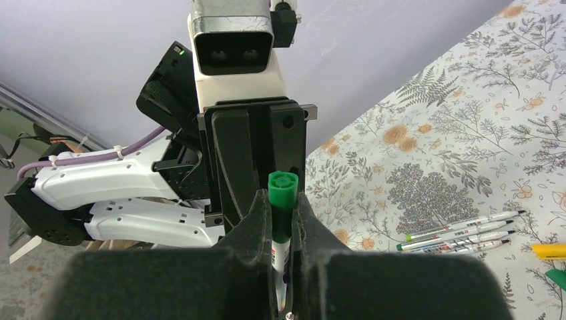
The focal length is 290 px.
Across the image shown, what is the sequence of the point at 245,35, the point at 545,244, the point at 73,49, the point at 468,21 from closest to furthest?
the point at 245,35 < the point at 545,244 < the point at 73,49 < the point at 468,21

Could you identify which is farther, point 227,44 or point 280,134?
point 280,134

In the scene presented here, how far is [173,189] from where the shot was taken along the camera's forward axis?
314 millimetres

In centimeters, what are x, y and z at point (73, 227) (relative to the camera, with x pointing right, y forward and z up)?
(-28.4, 38.3, -8.6)

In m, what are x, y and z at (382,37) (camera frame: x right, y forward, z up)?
(0.199, 0.593, 0.260)

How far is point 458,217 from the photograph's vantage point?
0.370m

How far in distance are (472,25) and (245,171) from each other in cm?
65.5

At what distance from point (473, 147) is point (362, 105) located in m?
0.304

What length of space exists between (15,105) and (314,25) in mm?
621

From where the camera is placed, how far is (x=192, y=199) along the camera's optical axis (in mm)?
320

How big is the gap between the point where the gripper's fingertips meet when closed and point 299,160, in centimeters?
3.9

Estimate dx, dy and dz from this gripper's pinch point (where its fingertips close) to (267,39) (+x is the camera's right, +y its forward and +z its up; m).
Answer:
(-0.009, 0.008, 0.085)

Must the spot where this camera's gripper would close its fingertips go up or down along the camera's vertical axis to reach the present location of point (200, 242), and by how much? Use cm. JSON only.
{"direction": "down", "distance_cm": 9.6}

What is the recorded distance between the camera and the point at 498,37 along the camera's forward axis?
50.2 centimetres

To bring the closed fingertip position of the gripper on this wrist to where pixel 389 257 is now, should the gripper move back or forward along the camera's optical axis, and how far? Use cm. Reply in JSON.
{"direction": "back", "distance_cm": 11.5}

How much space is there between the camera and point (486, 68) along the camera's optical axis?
479 mm

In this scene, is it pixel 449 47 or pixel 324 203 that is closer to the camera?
pixel 324 203

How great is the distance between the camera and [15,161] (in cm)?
71.3

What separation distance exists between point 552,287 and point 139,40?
69.9 cm

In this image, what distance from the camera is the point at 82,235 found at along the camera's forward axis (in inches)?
15.56

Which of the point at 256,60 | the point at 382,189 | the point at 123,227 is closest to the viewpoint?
the point at 256,60

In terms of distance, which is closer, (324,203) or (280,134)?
(280,134)

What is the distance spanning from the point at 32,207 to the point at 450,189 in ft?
1.762

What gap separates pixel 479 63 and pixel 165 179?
0.535 m

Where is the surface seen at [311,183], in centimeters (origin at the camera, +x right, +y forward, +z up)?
(5.5, 62.1, -4.1)

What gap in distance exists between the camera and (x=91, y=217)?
396 millimetres

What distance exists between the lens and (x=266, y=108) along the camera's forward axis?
18.1 cm
